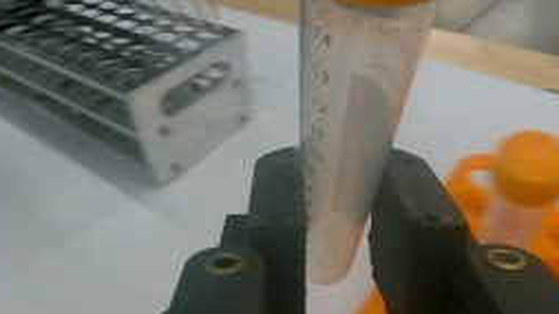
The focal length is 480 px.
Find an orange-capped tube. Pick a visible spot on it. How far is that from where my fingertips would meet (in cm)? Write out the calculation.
Where the fingertips would meet: pixel (340, 222), depth ≈ 11.2 cm
Orange-capped tube: pixel (535, 155), depth ≈ 13.2 cm
Forward = object depth - fingertip depth = 13.2 - 11.2 = 2.0 cm
Right of the fingertips ≈ 5.6 cm
Down from the fingertips ≈ -1.7 cm
Distance = sqrt(forward^2 + right^2 + down^2) = sqrt(2.0^2 + 5.6^2 + (-1.7)^2) = 6.2 cm
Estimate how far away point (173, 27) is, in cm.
35.0
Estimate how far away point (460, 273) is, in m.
0.076
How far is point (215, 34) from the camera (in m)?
0.337
